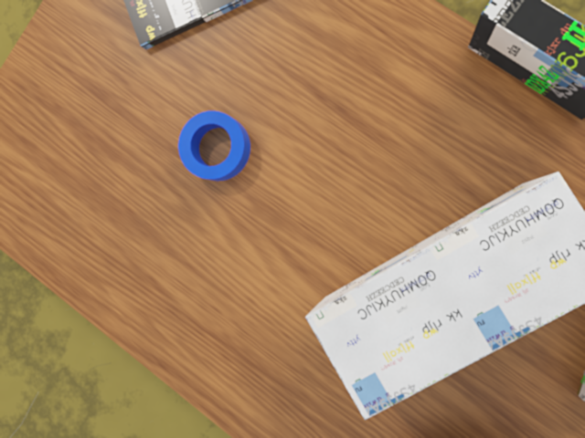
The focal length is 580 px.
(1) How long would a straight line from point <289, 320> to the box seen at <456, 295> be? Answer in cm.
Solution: 15.1 cm
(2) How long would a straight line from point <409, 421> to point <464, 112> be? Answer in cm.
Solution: 22.7 cm
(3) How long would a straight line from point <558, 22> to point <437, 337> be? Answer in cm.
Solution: 19.9 cm
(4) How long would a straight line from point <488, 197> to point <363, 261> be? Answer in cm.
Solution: 10.0 cm
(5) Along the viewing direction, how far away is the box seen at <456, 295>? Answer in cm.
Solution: 32.4 cm
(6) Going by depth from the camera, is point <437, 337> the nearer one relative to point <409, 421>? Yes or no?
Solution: yes
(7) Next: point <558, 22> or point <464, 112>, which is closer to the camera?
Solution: point <558, 22>
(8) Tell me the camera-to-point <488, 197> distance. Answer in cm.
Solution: 41.2 cm
